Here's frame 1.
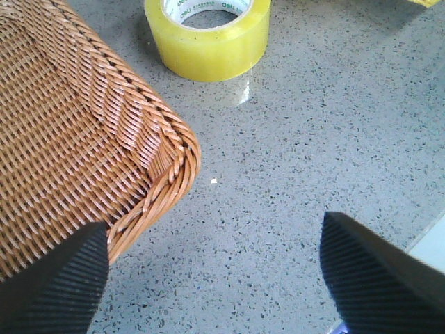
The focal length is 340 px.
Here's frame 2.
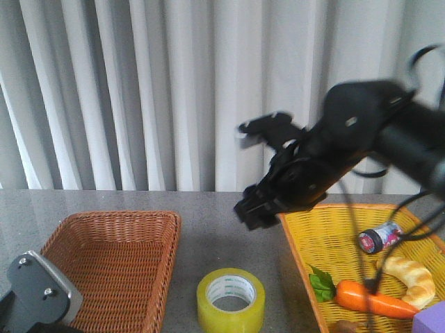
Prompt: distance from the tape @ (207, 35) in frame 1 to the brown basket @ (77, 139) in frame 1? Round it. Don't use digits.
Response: Fourteen centimetres.

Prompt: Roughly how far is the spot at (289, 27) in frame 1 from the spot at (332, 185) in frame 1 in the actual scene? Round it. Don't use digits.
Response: Seventeen centimetres.

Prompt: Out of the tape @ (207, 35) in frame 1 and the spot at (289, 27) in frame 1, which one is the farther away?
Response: The spot at (289, 27) in frame 1.

